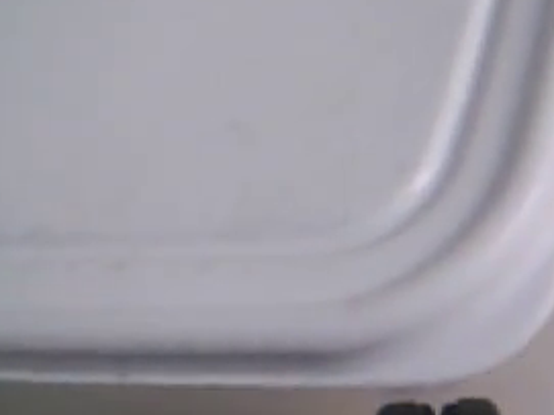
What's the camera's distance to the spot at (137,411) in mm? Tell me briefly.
Roughly 185 mm.

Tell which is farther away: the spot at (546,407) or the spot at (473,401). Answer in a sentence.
It's the spot at (546,407).

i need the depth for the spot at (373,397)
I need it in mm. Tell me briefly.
Estimated at 166 mm.

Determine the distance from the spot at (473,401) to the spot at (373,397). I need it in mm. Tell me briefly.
About 52 mm.

